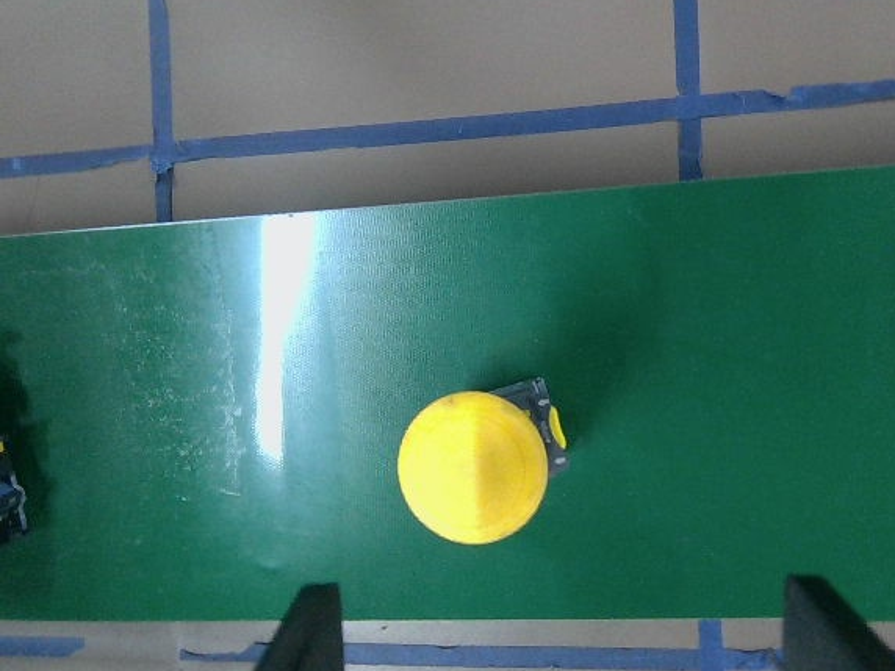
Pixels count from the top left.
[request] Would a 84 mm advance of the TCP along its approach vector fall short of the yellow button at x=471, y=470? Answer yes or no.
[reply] No
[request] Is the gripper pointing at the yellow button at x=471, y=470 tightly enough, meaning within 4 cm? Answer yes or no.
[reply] Yes
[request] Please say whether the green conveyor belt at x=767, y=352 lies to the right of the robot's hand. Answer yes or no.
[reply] Yes
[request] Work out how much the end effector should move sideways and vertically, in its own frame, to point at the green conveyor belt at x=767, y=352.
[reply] 7.6 cm to the right; 4.2 cm up
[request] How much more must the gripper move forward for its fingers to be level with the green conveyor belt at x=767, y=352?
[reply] Roughly 9.0 cm
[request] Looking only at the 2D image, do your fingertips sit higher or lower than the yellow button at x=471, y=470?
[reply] Lower
